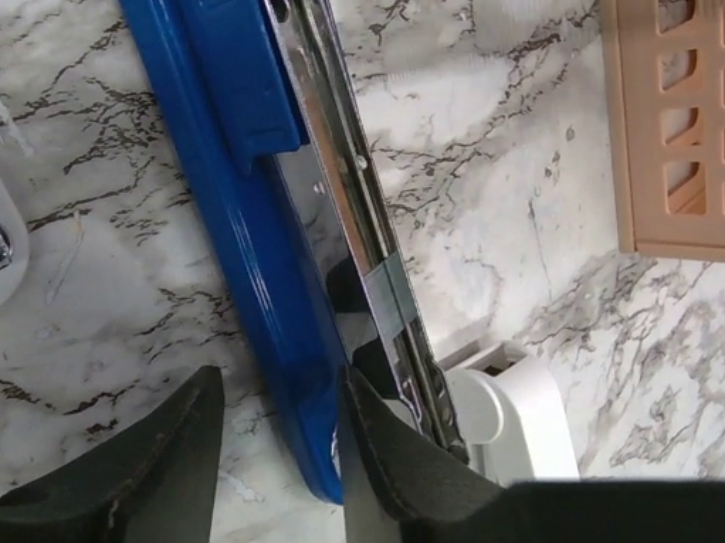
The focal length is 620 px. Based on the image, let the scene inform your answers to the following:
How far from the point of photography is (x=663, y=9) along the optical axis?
233 millimetres

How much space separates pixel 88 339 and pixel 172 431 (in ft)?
0.143

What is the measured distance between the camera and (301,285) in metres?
0.145

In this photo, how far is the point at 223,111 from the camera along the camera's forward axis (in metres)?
0.129

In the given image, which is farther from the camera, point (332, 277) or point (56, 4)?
point (332, 277)

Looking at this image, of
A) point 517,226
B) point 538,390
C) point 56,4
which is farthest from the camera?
point 517,226

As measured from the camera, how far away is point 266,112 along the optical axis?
0.124m

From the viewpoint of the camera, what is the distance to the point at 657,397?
1.088 feet

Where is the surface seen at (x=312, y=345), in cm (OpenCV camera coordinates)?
(-1.2, 1.8, 14.9)

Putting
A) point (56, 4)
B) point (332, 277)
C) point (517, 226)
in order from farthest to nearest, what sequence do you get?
1. point (517, 226)
2. point (332, 277)
3. point (56, 4)

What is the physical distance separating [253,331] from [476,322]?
97 mm

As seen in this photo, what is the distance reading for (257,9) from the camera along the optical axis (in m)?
0.116

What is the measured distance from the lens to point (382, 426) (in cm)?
10.3

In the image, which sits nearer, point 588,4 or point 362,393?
point 362,393

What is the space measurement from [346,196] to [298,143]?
0.59 inches

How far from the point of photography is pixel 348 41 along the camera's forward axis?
6.51 inches

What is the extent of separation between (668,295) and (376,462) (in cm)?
28.1

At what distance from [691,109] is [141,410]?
0.748ft

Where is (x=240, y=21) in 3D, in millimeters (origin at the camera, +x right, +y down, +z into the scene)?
(-24, -48, 118)

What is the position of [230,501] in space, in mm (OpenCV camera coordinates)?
(-35, 61, 157)

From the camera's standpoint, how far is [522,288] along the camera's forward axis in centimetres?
23.5

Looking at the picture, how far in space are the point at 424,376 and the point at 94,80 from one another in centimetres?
9.7

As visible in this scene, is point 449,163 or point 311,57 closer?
point 311,57
